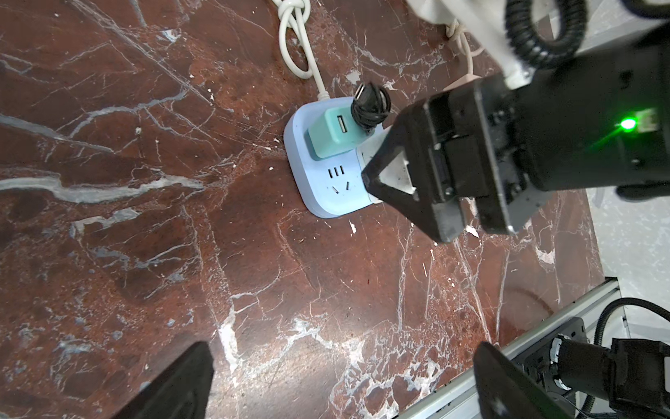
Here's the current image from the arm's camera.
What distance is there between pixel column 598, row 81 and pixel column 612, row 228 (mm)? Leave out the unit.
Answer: 693
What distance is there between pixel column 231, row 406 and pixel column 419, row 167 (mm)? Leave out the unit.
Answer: 213
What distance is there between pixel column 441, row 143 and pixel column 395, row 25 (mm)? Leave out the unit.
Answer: 295
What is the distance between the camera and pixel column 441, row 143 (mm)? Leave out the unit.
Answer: 128
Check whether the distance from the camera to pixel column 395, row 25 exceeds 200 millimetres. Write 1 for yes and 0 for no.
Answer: 1
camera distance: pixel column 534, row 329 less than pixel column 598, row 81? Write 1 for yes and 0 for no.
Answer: 0
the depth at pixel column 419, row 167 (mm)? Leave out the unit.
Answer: 134
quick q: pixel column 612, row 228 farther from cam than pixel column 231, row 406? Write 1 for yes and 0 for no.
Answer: 1
